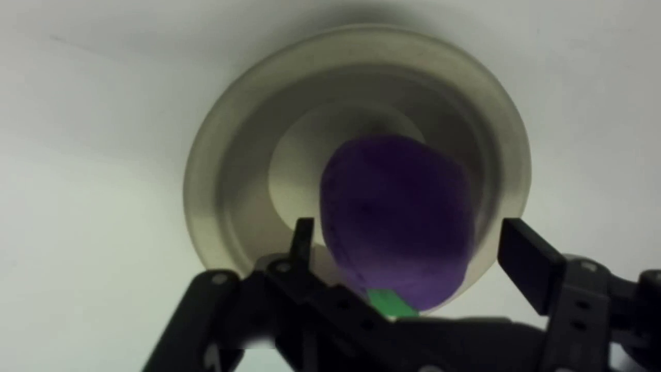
Do you have the white plate in sight? (yes/no)

Yes

Estimate depth: the purple plushy. Reply in plain English.

The estimated depth of the purple plushy from the camera is 5.8in.

